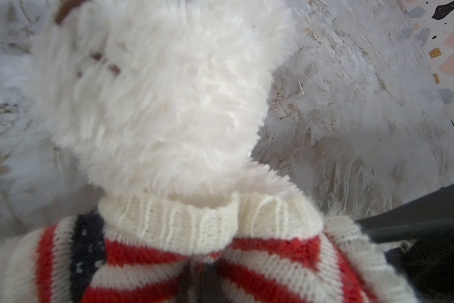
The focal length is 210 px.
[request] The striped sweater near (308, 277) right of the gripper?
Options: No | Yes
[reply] Yes
